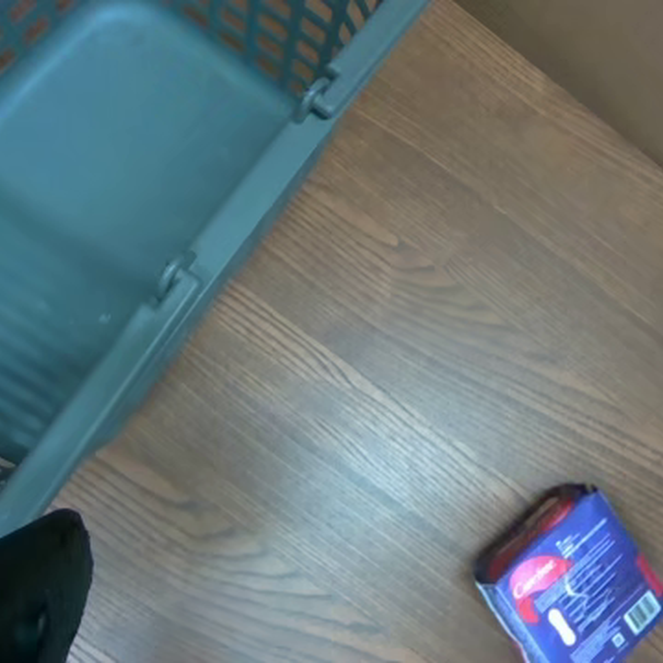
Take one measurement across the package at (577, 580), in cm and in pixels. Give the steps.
True span ≈ 12.7 cm
Opposite edges: (506, 629), (633, 543)
Span in pixels = √((633 - 506)² + (629 - 543)²) = 153 px
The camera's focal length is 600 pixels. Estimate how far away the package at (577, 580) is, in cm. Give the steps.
Distance = focal length · true span / span in pixels = 600 · 12.7 / 153 = 49.8 cm
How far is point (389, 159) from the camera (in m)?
0.568
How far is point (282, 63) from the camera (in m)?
0.503
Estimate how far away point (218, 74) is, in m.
0.529
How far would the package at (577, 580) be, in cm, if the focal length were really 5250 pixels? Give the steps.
Distance = focal length · true span / span in pixels = 5250 · 12.7 / 153 = 435.8 cm
